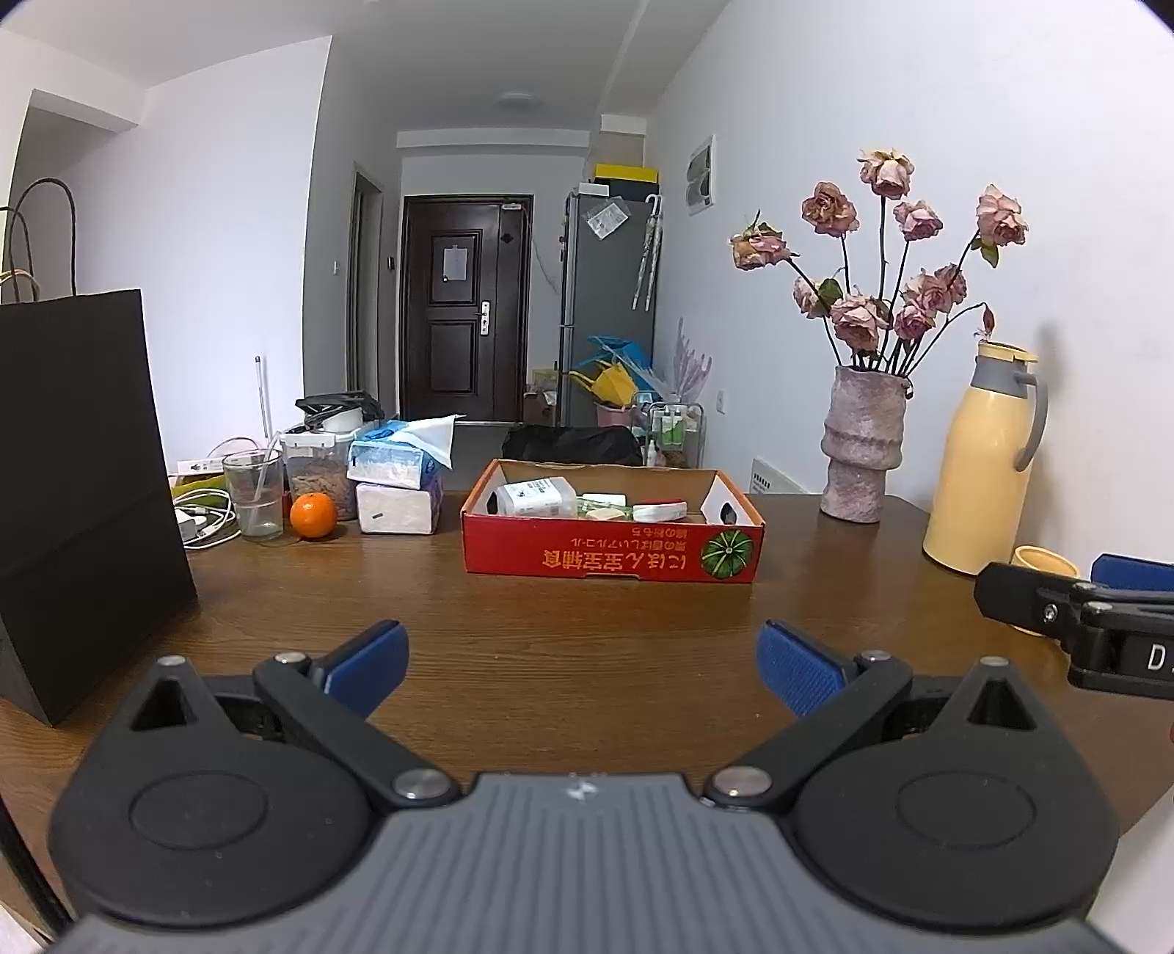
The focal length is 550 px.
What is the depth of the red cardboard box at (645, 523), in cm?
59.4
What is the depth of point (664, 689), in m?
0.417
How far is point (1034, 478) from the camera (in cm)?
67.1
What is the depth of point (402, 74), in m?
2.734
